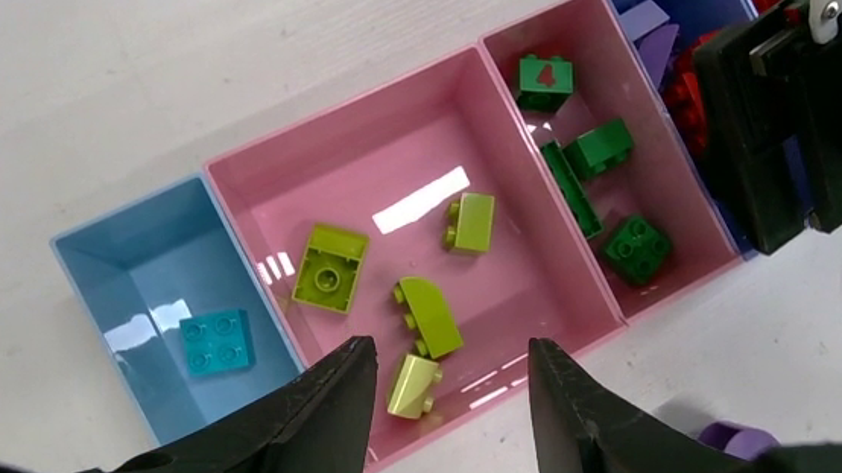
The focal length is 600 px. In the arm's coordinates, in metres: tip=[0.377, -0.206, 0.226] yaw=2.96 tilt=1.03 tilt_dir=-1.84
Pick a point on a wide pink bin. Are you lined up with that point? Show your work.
Wide pink bin: pixel (377, 166)
Going straight down, the gripper lands at: (416, 357)
Offset right in the image: about -0.023 m
Offset up in the image: about 0.115 m
Image right, in the arm's axes = (cos(yaw), sin(yaw)) = (cos(2.96), sin(2.96)) = (-0.984, 0.181)
Image up, in the arm's axes = (-sin(yaw), cos(yaw)) = (-0.181, -0.984)
Move = offset right * image right + offset up * image up = -0.023 * (-0.984, 0.181) + 0.115 * (-0.181, -0.984) = (0.002, -0.117) m
New position = tip + move = (0.377, -0.206) + (0.002, -0.117) = (0.379, -0.323) m
Distance to move = sqrt(0.002^2 + (-0.117)^2) = 0.117 m
Lined up (within 0.02 m)? 0.117 >= 0.02, so no
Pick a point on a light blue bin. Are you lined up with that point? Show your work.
Light blue bin: pixel (157, 262)
Going straight down, the gripper lands at: (416, 357)
Offset right in the image: about -0.146 m
Offset up in the image: about 0.054 m
Image right, in the arm's axes = (cos(yaw), sin(yaw)) = (cos(2.96), sin(2.96)) = (-0.984, 0.181)
Image up, in the arm's axes = (-sin(yaw), cos(yaw)) = (-0.181, -0.984)
Move = offset right * image right + offset up * image up = -0.146 * (-0.984, 0.181) + 0.054 * (-0.181, -0.984) = (0.134, -0.080) m
New position = tip + move = (0.377, -0.206) + (0.134, -0.080) = (0.511, -0.286) m
Distance to move = sqrt(0.134^2 + (-0.080)^2) = 0.156 m
Lined up (within 0.02 m)? 0.156 >= 0.02, so no
